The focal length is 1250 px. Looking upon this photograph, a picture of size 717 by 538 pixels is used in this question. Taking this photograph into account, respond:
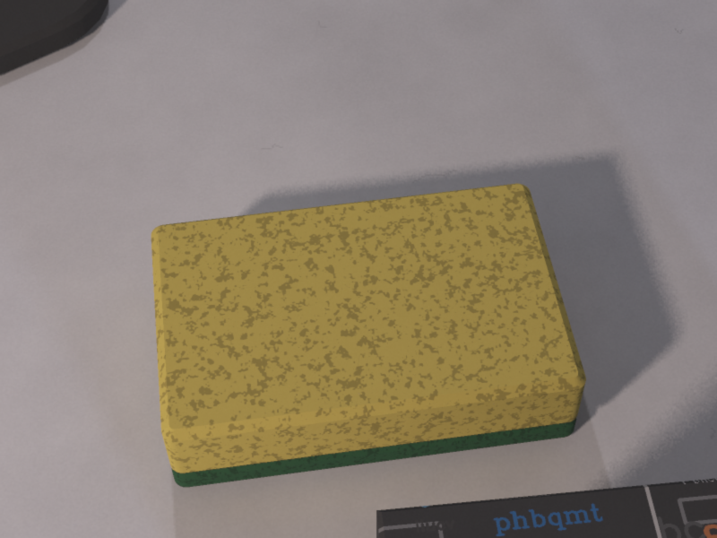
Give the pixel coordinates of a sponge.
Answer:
(359, 334)

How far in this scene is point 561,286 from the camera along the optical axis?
0.326m

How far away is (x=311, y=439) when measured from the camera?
0.924ft

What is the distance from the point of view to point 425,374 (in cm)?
28.1

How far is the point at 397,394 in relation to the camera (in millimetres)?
278

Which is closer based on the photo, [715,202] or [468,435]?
[468,435]

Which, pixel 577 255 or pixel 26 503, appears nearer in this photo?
pixel 26 503

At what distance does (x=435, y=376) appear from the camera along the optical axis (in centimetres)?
28.1

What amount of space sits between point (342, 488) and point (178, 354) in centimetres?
4.9

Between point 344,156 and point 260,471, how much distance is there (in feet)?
0.342

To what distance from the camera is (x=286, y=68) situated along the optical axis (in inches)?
14.86

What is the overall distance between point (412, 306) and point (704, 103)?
128 millimetres

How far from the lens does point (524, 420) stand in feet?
0.946

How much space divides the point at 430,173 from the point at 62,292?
10.6 centimetres

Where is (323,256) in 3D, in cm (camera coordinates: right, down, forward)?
(-0.8, -0.3, 30.2)

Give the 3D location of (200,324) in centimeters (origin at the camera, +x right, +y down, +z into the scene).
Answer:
(-3.7, 1.3, 29.1)

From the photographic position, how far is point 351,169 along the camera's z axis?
35.2 centimetres

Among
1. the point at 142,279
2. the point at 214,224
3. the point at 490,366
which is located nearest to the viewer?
the point at 490,366
